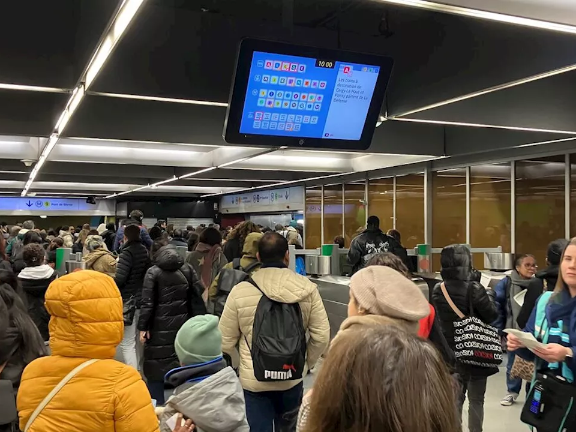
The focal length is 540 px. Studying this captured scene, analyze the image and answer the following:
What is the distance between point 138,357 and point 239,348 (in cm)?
291

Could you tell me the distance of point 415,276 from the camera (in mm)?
7121

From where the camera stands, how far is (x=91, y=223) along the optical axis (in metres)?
22.5

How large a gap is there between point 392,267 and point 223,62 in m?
2.26

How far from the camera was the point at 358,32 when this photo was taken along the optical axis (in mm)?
4664

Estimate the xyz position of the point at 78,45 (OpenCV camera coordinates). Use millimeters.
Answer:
(-1518, -1236, 3854)

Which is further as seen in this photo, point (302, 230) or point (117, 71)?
point (302, 230)

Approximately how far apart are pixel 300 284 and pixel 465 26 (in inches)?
104

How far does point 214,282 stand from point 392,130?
12.7 ft

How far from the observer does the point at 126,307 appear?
5.35 m

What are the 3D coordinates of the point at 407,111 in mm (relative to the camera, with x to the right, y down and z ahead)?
(1040, -912, 4748)

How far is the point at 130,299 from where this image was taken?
5.46m

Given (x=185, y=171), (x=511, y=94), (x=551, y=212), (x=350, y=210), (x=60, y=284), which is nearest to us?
(x=60, y=284)

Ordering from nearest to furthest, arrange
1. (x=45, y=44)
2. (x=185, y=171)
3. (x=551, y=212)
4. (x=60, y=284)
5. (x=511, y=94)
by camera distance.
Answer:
1. (x=60, y=284)
2. (x=45, y=44)
3. (x=511, y=94)
4. (x=551, y=212)
5. (x=185, y=171)

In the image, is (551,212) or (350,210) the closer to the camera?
(551,212)

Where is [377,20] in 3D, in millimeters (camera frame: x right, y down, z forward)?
(768, -1693, 4702)

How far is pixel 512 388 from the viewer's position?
536cm

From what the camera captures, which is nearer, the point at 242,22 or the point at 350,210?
the point at 242,22

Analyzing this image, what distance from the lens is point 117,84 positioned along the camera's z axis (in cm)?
402

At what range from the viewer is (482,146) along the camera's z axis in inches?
310

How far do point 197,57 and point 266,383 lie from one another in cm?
261

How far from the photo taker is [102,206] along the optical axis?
21.2 m

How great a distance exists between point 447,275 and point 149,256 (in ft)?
11.2
